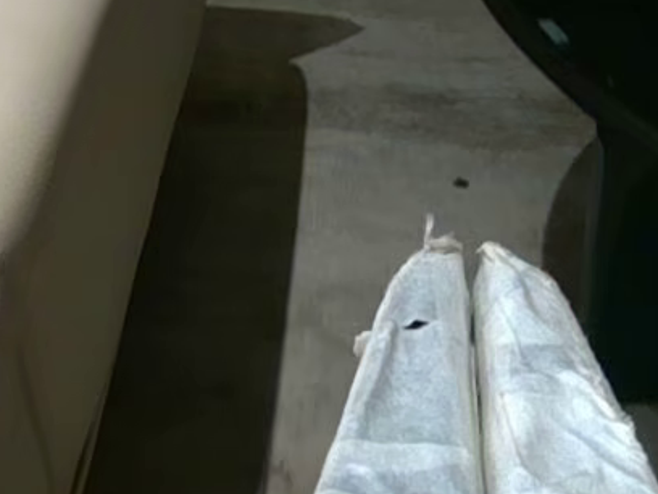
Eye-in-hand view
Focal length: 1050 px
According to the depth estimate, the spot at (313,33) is 1.50m from the camera.
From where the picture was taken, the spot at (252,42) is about 1.47m away.
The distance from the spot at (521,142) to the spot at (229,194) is 0.37m.
